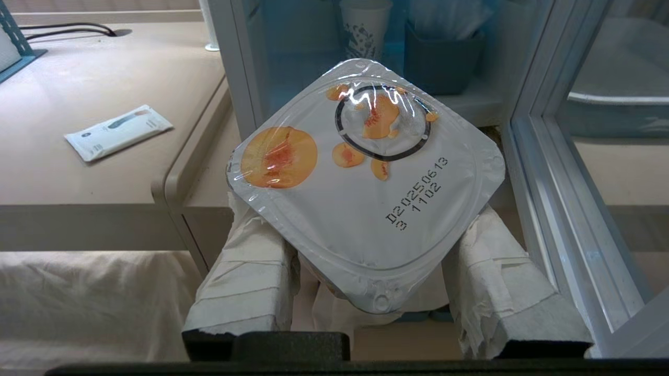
pixel (x=155, y=122) depth: 50.9 cm.
farther object (pixel (x=420, y=326) | pixel (x=602, y=213)): Pixel (x=420, y=326).
pixel (x=75, y=237) z distance from camera: 43.9 cm.
